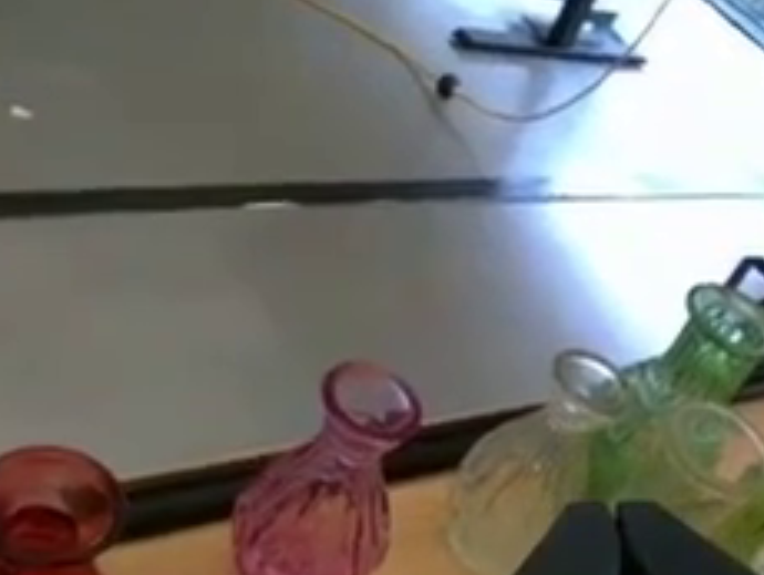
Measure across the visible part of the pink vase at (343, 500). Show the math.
Physical span ≈ 5.0 cm
Edge pixels: (281, 455), (386, 531)
Span in the image = √((386 - 281)² + (531 - 455)²) = 130 px
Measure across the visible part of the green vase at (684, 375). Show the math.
Physical span ≈ 11.1 cm
Edge pixels: (588, 478), (752, 303)
Span in the image = √((752 - 588)² + (478 - 303)²) = 240 px
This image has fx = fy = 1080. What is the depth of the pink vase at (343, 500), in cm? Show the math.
Depth = focal length × physical span / span in the image = 1080 × 5.0 / 130 = 41.5 cm
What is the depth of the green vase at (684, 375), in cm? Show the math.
Depth = focal length × physical span / span in the image = 1080 × 11.1 / 240 = 50.0 cm
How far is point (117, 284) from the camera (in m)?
1.76
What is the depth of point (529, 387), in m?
2.00
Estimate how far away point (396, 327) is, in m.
1.97
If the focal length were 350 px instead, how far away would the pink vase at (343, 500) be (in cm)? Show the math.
Depth = focal length × physical span / span in the image = 350 × 5.0 / 130 = 13.5 cm
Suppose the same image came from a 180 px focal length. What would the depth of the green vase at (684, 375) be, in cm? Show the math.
Depth = focal length × physical span / span in the image = 180 × 11.1 / 240 = 8.3 cm
